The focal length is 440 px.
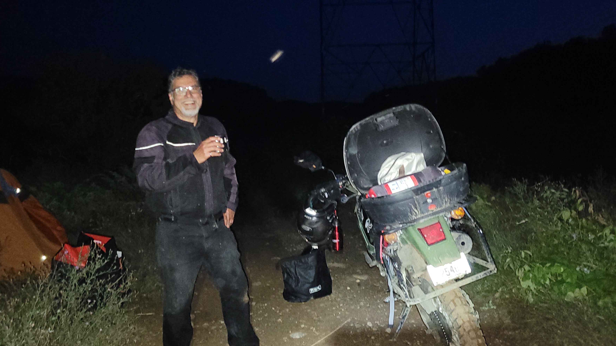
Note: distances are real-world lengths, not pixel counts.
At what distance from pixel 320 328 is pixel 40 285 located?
7.14 feet

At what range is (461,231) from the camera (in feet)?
9.34

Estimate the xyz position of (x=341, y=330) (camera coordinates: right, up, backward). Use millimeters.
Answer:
(286, -1337, -3724)

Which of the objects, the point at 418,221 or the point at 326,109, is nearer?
the point at 418,221

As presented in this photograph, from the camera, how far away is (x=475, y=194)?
5267 mm

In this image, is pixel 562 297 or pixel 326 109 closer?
pixel 562 297

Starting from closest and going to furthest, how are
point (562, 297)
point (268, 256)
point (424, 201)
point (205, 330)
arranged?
point (424, 201) → point (562, 297) → point (205, 330) → point (268, 256)

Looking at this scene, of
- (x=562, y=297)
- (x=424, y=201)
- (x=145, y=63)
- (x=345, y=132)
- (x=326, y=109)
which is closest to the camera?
(x=424, y=201)

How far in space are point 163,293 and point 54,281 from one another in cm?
87

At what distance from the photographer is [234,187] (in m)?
3.23

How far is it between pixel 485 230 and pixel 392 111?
6.66ft

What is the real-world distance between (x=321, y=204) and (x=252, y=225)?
4.20 m

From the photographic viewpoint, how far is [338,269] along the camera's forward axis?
519cm

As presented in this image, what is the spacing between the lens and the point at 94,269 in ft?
11.2

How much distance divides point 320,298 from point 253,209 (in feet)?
15.5

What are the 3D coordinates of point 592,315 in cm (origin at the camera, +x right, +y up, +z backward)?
(194, -97, -299)

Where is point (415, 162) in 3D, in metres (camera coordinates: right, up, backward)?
(0.73, 0.07, -2.94)

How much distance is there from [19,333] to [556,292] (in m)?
3.73

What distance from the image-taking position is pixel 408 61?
18616 millimetres

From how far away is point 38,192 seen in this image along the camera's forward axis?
21.8ft

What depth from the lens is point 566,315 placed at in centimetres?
312

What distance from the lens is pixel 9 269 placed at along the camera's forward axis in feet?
14.8

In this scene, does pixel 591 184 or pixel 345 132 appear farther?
pixel 345 132
